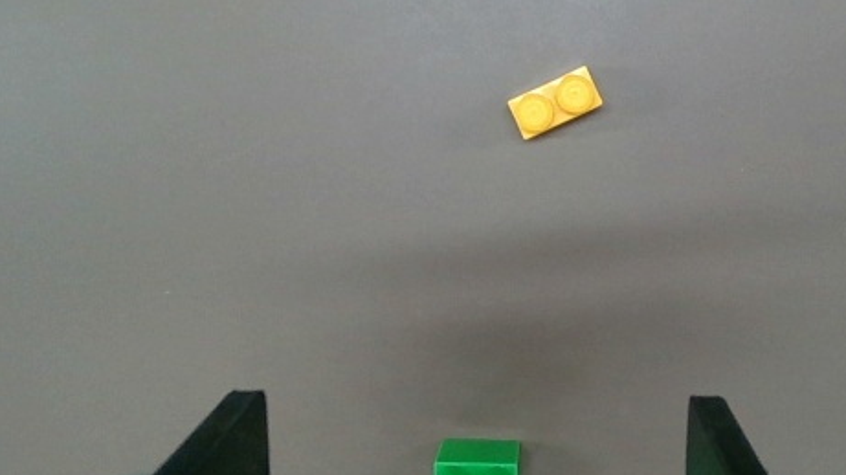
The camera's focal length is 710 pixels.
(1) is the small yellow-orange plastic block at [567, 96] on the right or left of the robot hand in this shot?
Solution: right
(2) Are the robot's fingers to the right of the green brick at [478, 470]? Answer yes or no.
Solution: yes
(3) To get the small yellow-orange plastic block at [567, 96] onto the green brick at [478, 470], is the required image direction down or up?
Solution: down
